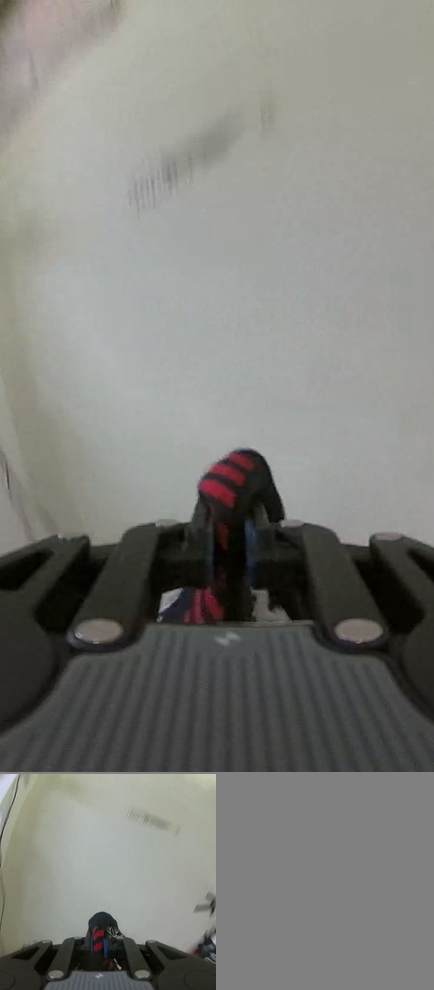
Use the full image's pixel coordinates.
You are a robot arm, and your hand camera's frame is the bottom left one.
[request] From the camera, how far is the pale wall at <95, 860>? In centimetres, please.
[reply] 59.7 cm.
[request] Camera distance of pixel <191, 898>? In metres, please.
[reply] 0.632 m.
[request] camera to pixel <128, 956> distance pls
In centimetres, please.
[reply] 7.3 cm.
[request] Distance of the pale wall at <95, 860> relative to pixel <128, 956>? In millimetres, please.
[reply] 544 mm.
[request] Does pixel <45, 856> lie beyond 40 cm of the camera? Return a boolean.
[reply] True
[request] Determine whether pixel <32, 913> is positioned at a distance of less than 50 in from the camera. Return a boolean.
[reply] True
